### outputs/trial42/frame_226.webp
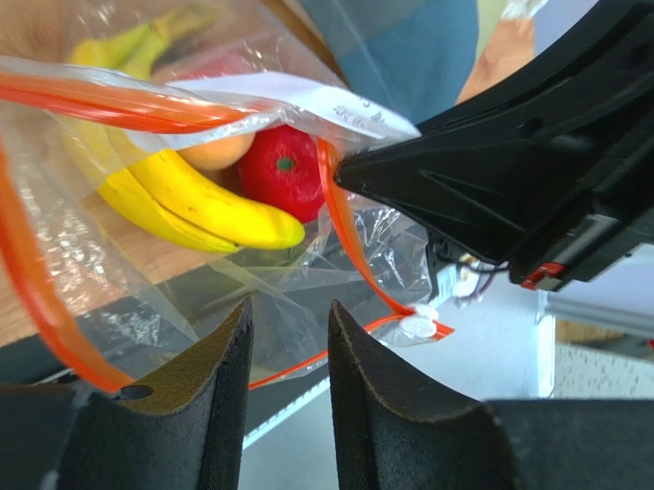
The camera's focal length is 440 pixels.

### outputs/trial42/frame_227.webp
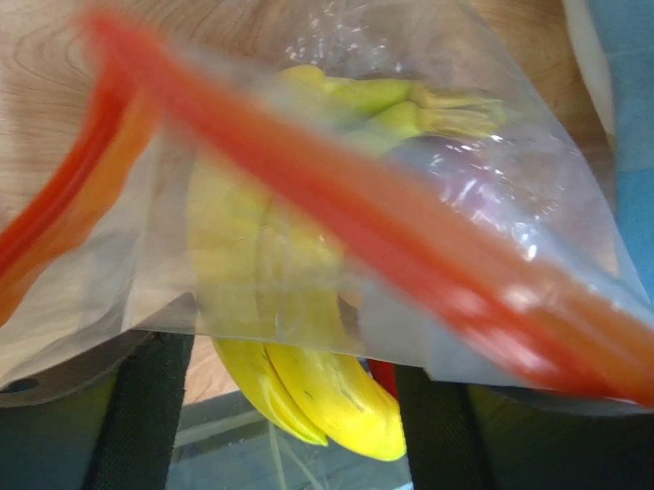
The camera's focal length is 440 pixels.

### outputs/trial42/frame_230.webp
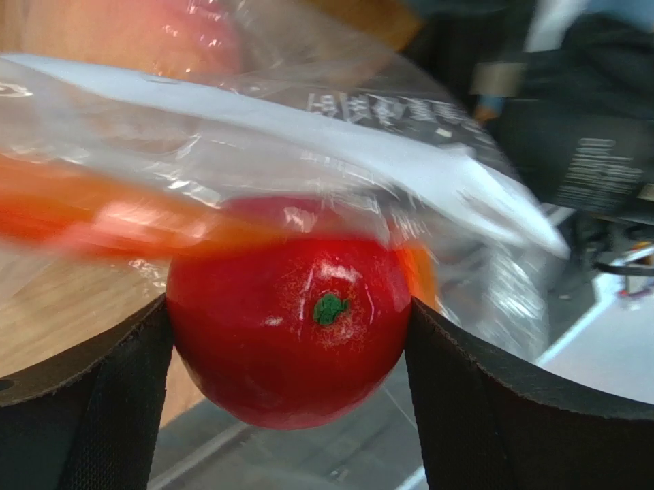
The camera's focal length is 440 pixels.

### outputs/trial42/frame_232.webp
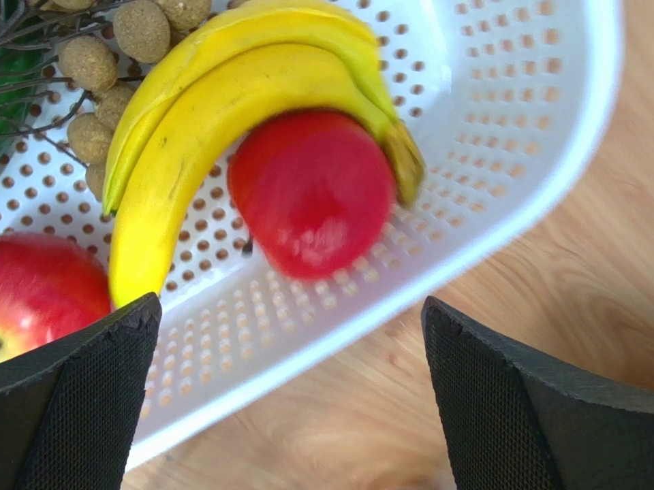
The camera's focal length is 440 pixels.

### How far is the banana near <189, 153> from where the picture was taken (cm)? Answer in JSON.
{"estimate_cm": 17.6}

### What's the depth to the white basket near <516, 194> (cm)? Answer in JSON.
{"estimate_cm": 20.5}

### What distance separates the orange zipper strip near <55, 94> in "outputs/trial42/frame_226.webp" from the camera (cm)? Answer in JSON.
{"estimate_cm": 12.0}

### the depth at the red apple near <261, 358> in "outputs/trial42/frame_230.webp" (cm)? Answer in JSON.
{"estimate_cm": 11.4}

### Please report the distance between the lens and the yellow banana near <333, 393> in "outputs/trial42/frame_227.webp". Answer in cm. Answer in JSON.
{"estimate_cm": 14.9}

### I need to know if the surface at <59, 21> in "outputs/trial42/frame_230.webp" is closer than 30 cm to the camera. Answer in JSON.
{"estimate": true}

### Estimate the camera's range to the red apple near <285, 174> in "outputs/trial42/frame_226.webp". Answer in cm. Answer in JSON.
{"estimate_cm": 29.3}

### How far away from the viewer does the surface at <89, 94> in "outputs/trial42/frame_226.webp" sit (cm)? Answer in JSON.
{"estimate_cm": 12.5}

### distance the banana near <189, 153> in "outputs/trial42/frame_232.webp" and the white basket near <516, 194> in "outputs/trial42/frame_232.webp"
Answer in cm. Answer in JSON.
{"estimate_cm": 14.4}

